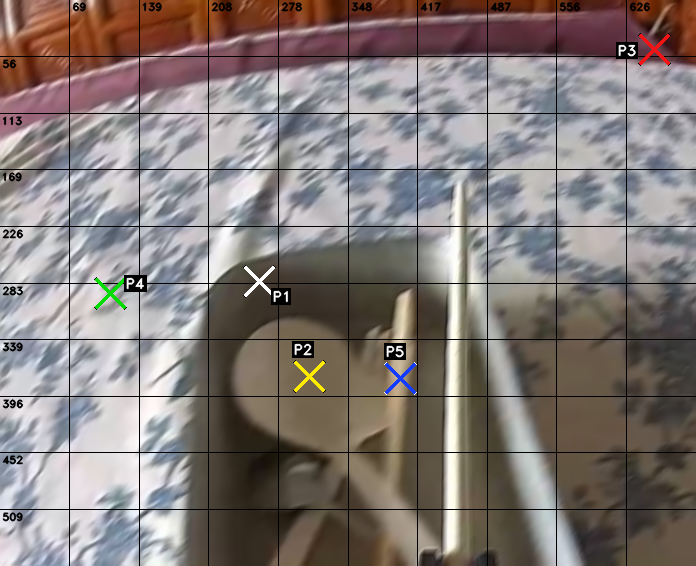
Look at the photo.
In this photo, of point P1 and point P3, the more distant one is point P3.
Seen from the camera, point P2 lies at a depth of 0.269 m.
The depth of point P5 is 0.254 m.
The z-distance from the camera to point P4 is 0.383 m.
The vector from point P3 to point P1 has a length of 0.985 m.
